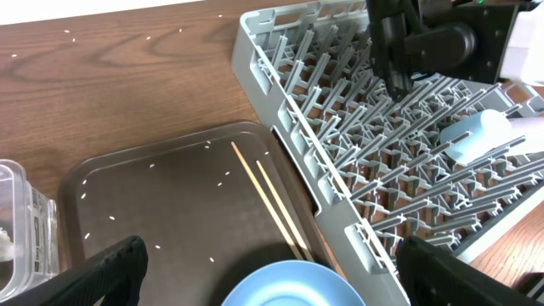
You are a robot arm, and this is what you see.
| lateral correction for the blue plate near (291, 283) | Right |
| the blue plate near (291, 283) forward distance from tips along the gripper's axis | 16.9 centimetres |
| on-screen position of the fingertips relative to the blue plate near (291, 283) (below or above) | Above |
